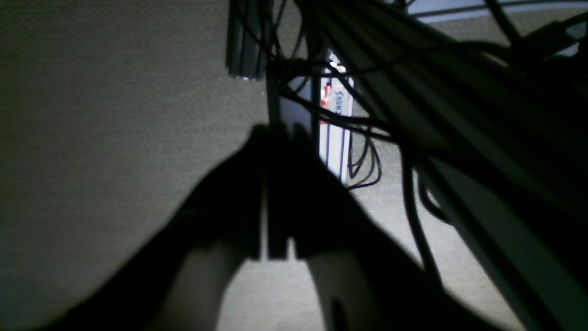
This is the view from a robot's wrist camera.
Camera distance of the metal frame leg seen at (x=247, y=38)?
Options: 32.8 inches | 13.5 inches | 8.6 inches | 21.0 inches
21.0 inches
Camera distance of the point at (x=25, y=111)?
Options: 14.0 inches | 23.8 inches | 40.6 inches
23.8 inches
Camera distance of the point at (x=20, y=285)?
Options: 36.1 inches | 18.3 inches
36.1 inches
